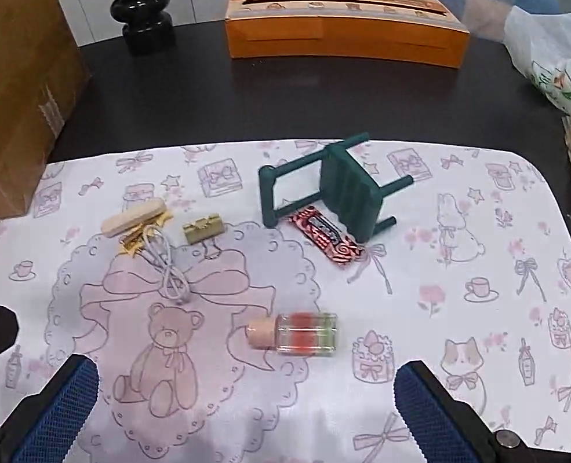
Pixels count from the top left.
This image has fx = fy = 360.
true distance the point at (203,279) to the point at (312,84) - 27.6 centimetres
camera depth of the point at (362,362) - 23.6 centimetres
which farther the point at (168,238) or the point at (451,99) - the point at (451,99)
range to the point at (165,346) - 24.1 centimetres
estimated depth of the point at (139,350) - 23.9 centimetres
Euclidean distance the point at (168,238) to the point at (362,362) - 18.5 centimetres
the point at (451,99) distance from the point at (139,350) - 44.6 centimetres
